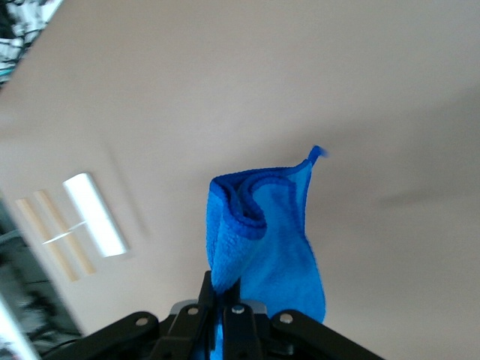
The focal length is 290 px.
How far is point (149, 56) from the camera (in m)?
0.522
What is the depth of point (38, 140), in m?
0.818
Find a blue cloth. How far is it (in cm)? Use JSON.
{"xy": [257, 243], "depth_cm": 13.6}
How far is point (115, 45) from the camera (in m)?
0.554
